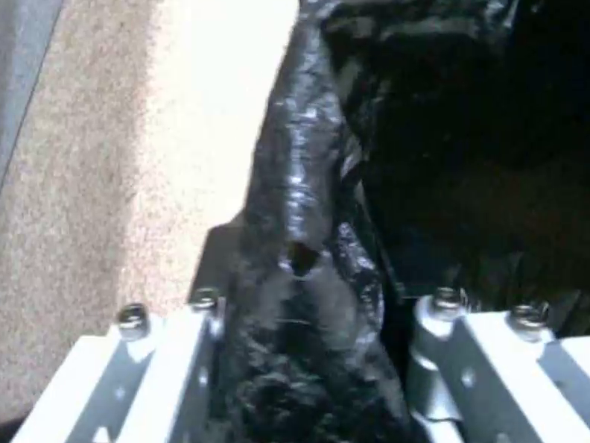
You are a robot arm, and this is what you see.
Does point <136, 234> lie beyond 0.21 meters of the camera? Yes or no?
yes
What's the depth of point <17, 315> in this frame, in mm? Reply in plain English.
The range from the camera to point <17, 315> is 404 millimeters.
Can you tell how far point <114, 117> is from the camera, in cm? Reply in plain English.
The distance from the camera to point <114, 117> is 41.8 centimeters.
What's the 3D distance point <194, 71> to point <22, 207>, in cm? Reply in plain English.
Between point <194, 71> and point <22, 207>, the distance is 24.3 centimeters.
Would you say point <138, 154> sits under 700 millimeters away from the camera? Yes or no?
yes
